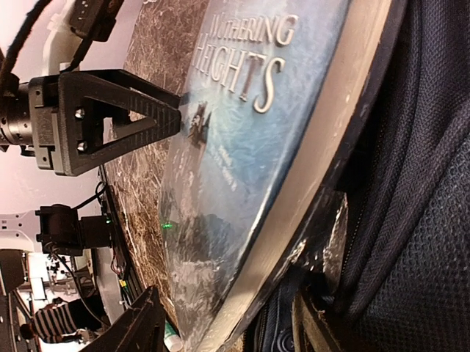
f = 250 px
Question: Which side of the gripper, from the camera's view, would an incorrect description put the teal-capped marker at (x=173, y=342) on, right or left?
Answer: Right

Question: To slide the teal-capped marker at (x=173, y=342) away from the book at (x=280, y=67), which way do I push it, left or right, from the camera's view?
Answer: Left

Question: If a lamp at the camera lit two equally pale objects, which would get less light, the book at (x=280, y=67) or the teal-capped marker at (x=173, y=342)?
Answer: The teal-capped marker

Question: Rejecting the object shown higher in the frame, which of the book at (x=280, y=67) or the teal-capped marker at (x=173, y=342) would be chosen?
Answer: The teal-capped marker

